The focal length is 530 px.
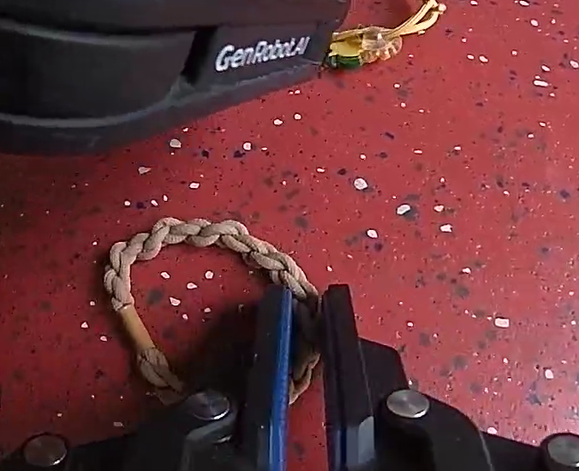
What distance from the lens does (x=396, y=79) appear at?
0.166 m

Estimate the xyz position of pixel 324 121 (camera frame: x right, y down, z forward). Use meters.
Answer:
(0.011, -0.035, 0.160)

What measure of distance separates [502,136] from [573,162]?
25 millimetres

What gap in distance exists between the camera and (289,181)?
15.1 cm

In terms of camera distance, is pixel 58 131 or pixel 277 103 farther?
pixel 277 103

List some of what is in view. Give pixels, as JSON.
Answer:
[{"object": "beige braided hair tie", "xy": [188, 246]}]

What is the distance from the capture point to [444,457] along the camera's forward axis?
0.215 ft

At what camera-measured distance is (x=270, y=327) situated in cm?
10.3

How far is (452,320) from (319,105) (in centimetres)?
7.8

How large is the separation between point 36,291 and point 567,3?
22.4 centimetres

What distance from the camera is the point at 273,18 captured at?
77 millimetres

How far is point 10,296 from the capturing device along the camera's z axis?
0.454 feet

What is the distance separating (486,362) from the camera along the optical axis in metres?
0.126

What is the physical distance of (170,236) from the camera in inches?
5.61

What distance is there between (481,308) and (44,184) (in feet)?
0.441

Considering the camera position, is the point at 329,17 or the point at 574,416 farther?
the point at 574,416

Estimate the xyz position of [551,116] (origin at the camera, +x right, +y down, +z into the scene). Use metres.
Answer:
(0.088, -0.038, 0.158)

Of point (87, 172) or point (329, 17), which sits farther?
point (87, 172)
